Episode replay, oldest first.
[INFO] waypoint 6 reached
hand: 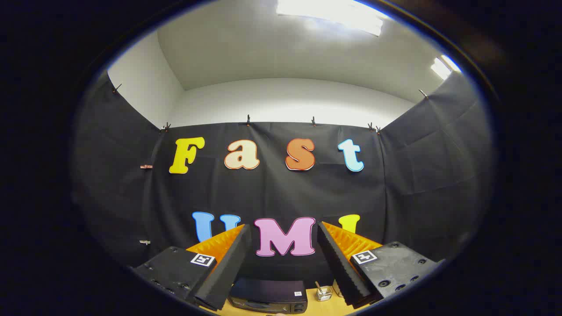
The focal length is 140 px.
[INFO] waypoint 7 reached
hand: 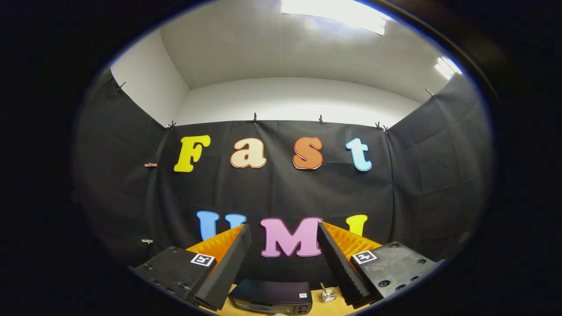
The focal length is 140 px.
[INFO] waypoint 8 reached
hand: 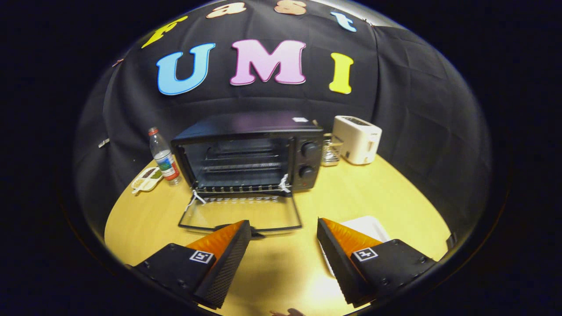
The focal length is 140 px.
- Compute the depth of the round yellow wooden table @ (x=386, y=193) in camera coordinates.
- Around 36.6 centimetres.
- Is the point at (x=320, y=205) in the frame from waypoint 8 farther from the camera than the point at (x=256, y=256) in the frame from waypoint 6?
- No.
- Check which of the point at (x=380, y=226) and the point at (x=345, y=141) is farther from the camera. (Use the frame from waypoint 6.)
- The point at (x=345, y=141).
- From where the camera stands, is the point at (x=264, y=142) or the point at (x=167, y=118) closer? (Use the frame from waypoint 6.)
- The point at (x=264, y=142).
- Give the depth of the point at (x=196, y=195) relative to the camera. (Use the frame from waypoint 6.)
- Around 78.4 centimetres.
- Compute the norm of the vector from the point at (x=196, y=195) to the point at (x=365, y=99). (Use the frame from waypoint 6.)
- Around 283.7 centimetres.
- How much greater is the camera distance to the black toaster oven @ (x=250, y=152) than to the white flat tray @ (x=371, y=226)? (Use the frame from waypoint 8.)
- Around 19.7 centimetres.
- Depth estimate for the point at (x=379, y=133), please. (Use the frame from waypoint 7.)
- Around 109.0 centimetres.
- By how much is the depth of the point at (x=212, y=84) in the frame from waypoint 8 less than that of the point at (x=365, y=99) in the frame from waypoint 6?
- 153.3 centimetres.
